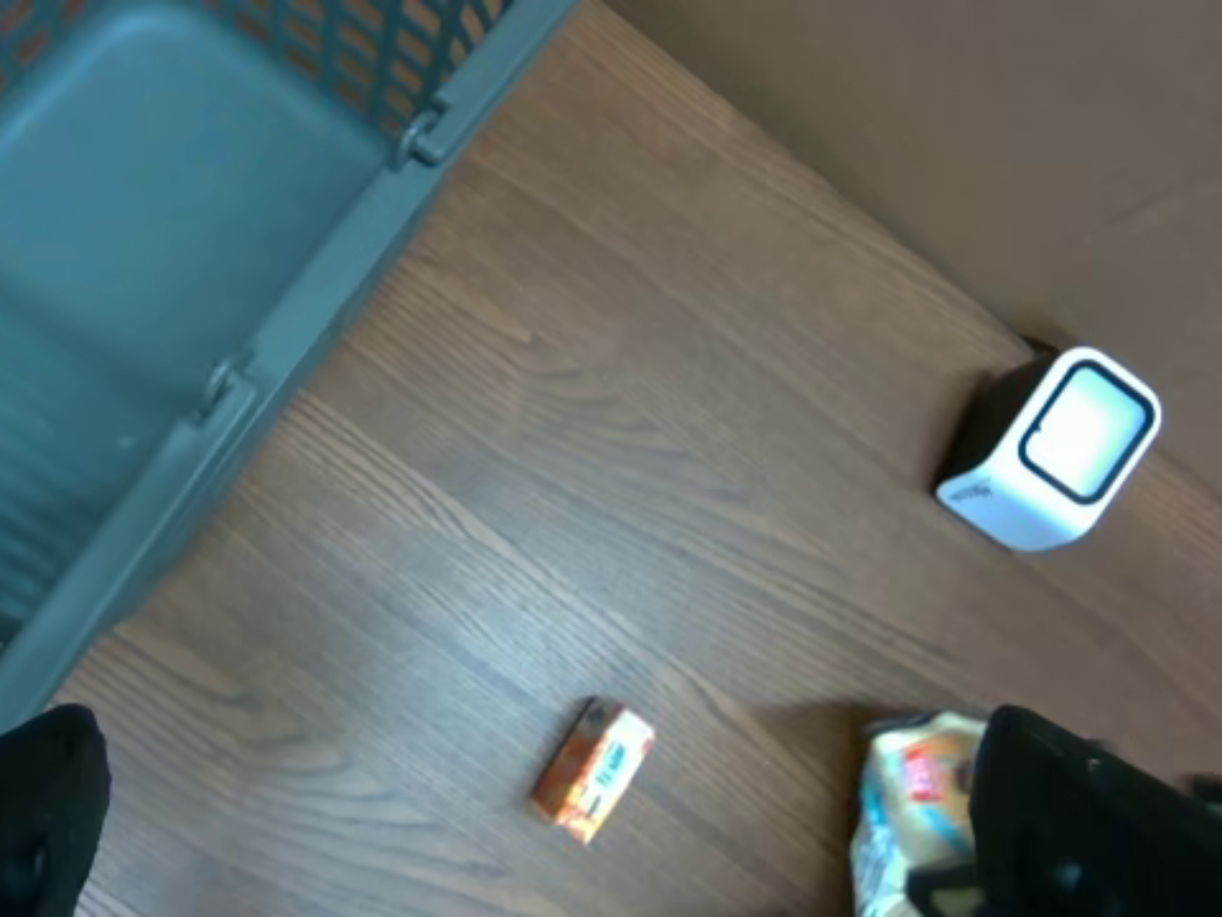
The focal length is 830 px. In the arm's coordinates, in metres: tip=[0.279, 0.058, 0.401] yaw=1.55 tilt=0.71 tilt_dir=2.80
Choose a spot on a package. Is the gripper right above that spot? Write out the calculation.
Package: at (604, 750)
Spot straight below the gripper: (335, 660)
Error right in the picture ≈ 0.149 m
Error up in the picture ≈ -0.047 m
Picture right, in the arm's axes = (cos(yaw), sin(yaw)) = (cos(1.55), sin(1.55)) = (0.021, 1.000)
Picture up, in the arm's axes = (-sin(yaw), cos(yaw)) = (-1.000, 0.021)
Move = error right × picture right + error up × picture up = 0.149 × (0.021, 1.000) + (-0.047) × (-1.000, 0.021) = (0.050, 0.148) m
Target = tip + move = (0.279, 0.058) + (0.050, 0.148) = (0.329, 0.206) m
Distance to move = √(0.050² + 0.148²) = 0.156 m
Lined up (within 0.02 m)? 0.156 ≥ 0.02, so no
